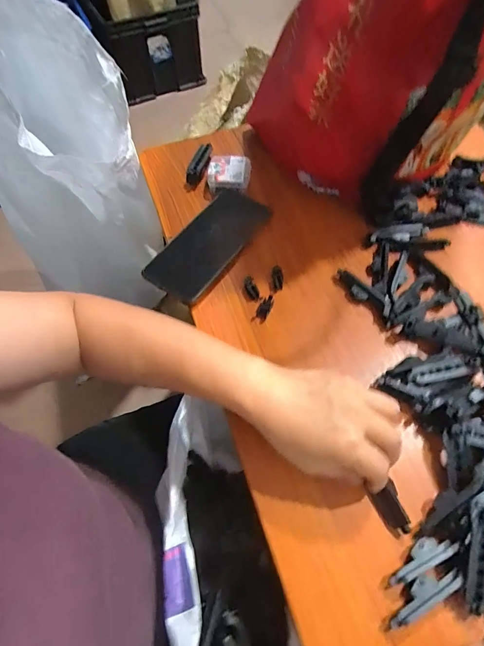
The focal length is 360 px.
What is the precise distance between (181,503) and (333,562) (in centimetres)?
15.9

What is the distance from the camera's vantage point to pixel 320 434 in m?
0.26

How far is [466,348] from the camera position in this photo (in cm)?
35.5

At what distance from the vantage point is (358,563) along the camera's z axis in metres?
0.28

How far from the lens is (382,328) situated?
14.92 inches

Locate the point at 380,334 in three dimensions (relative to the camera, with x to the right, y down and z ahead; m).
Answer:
(0.146, 0.013, 0.378)

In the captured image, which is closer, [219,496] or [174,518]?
[174,518]

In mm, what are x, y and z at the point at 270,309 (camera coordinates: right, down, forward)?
(31, -15, 391)

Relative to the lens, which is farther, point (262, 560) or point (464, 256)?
point (464, 256)

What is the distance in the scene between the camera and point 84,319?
12.21 inches

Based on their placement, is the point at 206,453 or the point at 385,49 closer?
the point at 385,49

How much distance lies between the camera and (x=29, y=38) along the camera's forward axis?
1.795ft

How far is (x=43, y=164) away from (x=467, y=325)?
1.646 ft

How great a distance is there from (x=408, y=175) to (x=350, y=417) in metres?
0.34

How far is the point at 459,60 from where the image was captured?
264 millimetres

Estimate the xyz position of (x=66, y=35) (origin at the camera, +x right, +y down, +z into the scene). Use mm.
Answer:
(-251, -411, 515)

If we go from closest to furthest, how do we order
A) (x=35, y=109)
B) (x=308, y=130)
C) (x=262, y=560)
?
1. (x=262, y=560)
2. (x=308, y=130)
3. (x=35, y=109)

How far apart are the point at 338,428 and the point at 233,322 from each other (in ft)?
0.55

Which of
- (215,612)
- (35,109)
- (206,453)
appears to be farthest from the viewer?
(35,109)

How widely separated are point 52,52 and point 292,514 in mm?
713

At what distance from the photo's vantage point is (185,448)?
399mm

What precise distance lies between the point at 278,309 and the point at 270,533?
214 mm

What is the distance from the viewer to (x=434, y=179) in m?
0.48
